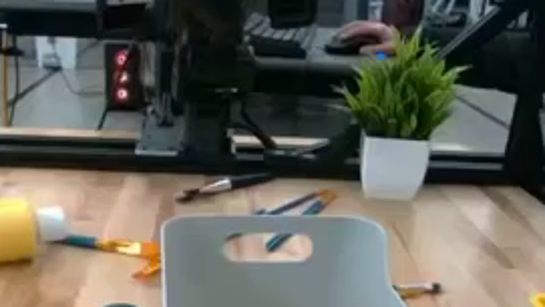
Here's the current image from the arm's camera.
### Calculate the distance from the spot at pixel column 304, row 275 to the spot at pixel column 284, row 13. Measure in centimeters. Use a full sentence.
The Euclidean distance from the spot at pixel column 304, row 275 to the spot at pixel column 284, row 13 measures 24.9 cm.

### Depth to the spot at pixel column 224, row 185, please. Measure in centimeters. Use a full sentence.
Looking through the camera, the spot at pixel column 224, row 185 is about 68.4 cm away.

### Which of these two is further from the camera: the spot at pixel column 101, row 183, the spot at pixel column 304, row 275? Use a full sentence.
Out of the spot at pixel column 101, row 183 and the spot at pixel column 304, row 275, the one further from the camera is the spot at pixel column 101, row 183.

